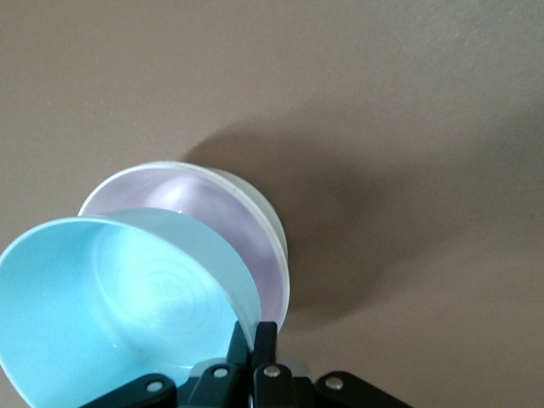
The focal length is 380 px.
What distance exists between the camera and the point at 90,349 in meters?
0.188

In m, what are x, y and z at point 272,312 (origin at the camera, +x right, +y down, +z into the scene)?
(0.001, 0.064, 0.222)

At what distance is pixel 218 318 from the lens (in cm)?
19.2

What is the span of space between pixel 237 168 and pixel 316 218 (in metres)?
0.055

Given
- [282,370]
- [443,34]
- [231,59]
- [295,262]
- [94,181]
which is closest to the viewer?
[282,370]

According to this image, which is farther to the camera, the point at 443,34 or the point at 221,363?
the point at 443,34

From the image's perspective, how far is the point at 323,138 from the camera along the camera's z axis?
208 millimetres

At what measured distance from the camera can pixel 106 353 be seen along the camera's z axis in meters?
0.194

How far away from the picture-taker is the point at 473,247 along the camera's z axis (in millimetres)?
201

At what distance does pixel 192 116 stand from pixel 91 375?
0.482ft

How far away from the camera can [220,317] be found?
19.1 centimetres

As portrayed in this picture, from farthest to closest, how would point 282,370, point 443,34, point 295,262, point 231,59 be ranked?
1. point 295,262
2. point 231,59
3. point 443,34
4. point 282,370

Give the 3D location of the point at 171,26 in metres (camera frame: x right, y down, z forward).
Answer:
(-0.057, -0.101, 0.215)

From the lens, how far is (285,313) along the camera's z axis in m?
0.224

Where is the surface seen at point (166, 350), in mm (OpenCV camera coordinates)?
(-57, 79, 204)

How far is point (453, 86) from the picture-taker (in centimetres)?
18.4

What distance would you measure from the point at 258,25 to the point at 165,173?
9.8 cm

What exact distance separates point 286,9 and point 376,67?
56 millimetres

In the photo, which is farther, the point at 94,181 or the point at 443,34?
the point at 94,181

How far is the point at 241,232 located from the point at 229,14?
12.2 cm

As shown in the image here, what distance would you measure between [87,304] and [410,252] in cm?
17.3

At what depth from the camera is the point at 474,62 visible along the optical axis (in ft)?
0.587

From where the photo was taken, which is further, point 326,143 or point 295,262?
point 295,262
